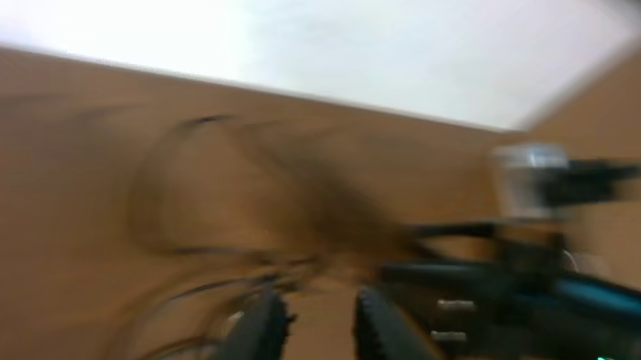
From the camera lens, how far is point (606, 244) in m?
0.833

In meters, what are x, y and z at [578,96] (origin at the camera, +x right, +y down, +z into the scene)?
(0.633, -0.205, 0.877)

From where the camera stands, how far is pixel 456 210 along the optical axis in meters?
0.667

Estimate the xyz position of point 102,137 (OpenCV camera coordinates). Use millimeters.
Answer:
(-258, -50, 419)

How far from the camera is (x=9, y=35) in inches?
16.93

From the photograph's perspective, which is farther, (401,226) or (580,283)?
(401,226)

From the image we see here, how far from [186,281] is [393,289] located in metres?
0.245

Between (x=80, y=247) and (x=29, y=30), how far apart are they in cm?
28.8

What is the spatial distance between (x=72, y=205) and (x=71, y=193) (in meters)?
0.014

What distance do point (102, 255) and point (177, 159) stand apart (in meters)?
0.145

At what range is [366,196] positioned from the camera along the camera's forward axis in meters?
0.575

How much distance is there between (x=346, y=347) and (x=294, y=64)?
423 millimetres

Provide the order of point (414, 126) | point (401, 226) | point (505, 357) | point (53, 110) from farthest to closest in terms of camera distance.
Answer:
point (414, 126) → point (401, 226) → point (53, 110) → point (505, 357)

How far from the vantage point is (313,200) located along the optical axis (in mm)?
520

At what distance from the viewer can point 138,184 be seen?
41.1 centimetres

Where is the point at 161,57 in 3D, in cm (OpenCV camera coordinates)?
(-22.7, -17.4, 50.9)

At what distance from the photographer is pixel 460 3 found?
554 mm

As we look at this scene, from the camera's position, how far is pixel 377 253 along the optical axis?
0.525m

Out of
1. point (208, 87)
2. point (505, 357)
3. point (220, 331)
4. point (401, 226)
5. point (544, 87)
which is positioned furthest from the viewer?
point (544, 87)

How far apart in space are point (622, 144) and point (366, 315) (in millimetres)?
980

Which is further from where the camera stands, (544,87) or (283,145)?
(544,87)

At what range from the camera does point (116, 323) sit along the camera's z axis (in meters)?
0.332

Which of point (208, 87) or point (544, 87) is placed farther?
point (544, 87)
